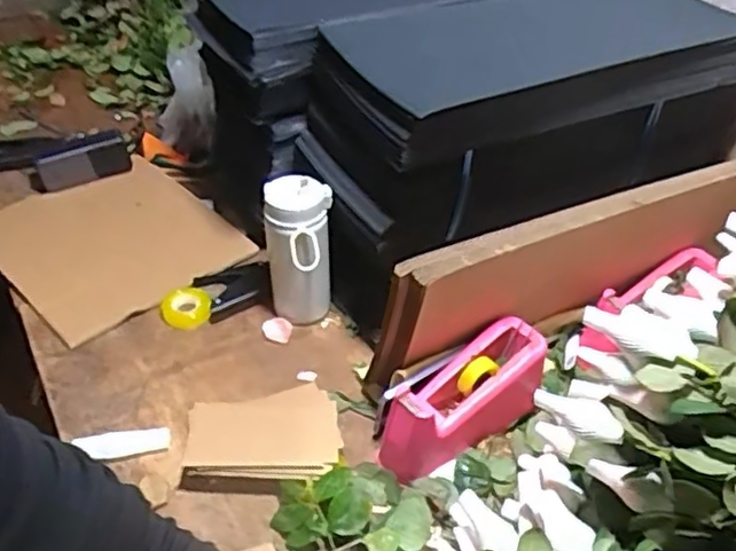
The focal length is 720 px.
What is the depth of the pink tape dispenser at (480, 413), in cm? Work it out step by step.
Endpoints: (381, 466), (545, 339)
True span ≈ 22.2 cm
Apparent span = √((545 - 381)² + (466 - 339)²) = 207 px
Depth = focal length · true span / apparent span = 720 · 22.2 / 207 = 77.2 cm
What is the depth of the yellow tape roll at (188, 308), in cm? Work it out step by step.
Endpoints: (159, 308), (211, 308)
True span ≈ 6.6 cm
Apparent span = 211 - 159 = 52 px
Depth = focal length · true span / apparent span = 720 · 6.6 / 52 = 91.4 cm
